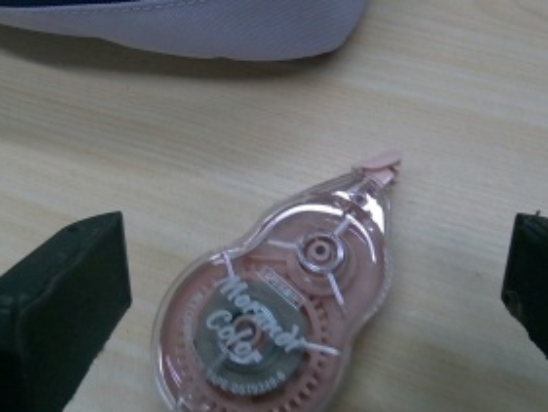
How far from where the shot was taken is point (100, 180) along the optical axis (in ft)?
0.498

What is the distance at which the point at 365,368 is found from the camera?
0.115 meters

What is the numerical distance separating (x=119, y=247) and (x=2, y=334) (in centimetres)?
3.1

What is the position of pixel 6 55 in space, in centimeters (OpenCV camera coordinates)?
(-11.8, -6.6, 18.6)

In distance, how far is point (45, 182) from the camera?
0.154 meters

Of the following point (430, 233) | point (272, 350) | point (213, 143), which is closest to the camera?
point (272, 350)

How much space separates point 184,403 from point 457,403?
6.9 centimetres

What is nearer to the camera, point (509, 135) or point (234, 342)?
point (234, 342)

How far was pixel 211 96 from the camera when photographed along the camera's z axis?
0.535 ft

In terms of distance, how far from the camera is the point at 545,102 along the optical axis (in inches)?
5.78

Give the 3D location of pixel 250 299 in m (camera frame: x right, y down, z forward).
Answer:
(-0.006, 0.023, 0.106)

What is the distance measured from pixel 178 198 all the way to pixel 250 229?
0.029m

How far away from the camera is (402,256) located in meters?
0.128

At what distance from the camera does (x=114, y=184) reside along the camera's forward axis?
0.150m

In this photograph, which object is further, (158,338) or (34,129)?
(34,129)

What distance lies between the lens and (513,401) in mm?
108

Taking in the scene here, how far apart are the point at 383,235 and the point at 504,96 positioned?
78 mm

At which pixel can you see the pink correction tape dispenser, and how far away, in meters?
(285, 309), 0.104 meters
